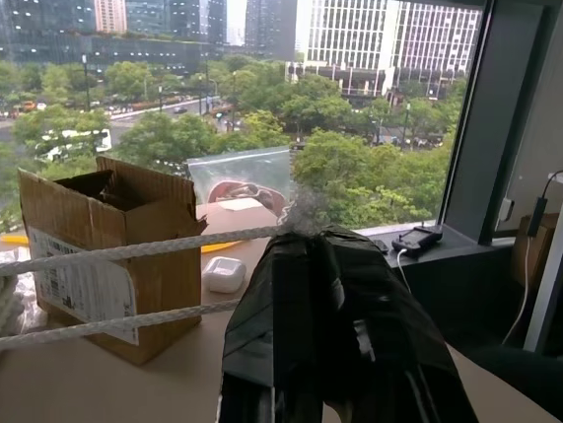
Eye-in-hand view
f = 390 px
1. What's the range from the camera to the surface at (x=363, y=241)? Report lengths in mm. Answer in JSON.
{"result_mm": 88}
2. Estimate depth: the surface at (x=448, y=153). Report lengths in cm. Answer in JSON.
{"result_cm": 123.9}
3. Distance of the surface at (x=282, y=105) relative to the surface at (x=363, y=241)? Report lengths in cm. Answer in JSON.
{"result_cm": 91.3}
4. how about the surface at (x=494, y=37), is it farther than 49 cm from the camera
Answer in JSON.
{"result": true}
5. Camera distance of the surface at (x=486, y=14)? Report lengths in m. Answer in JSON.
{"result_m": 1.104}
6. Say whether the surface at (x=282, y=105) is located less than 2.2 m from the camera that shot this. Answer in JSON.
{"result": true}
